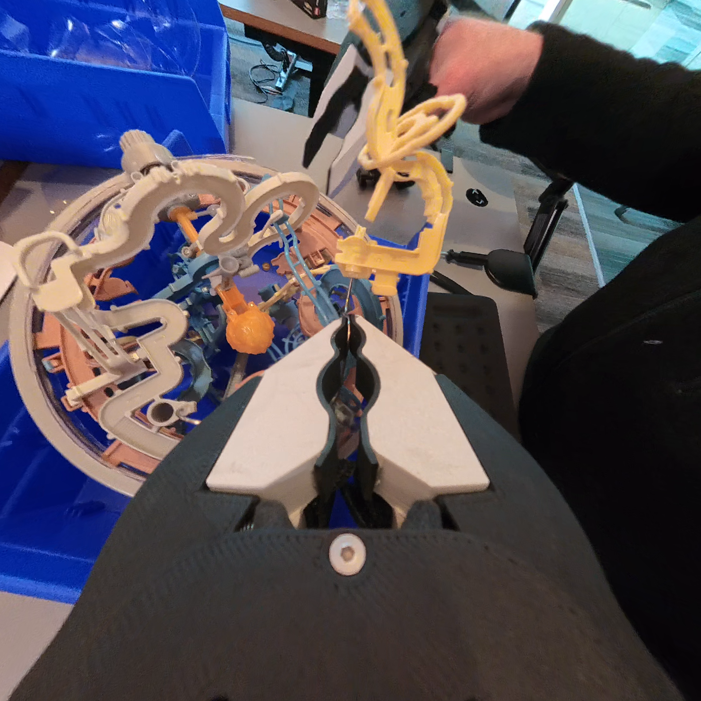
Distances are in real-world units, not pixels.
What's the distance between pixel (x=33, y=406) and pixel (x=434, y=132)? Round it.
Close to 21 cm.

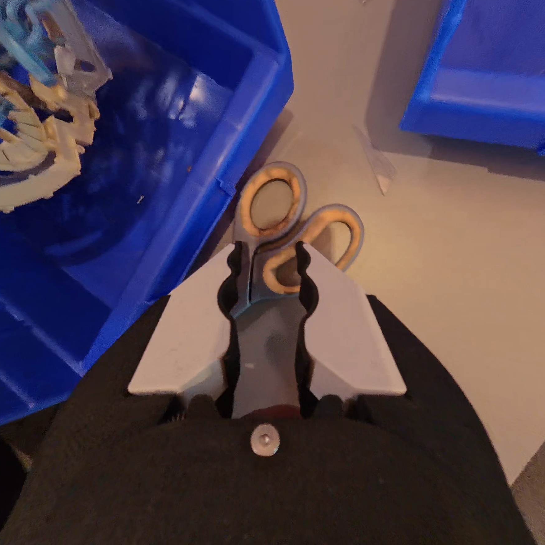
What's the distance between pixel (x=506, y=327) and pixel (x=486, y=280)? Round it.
Close to 3 cm.

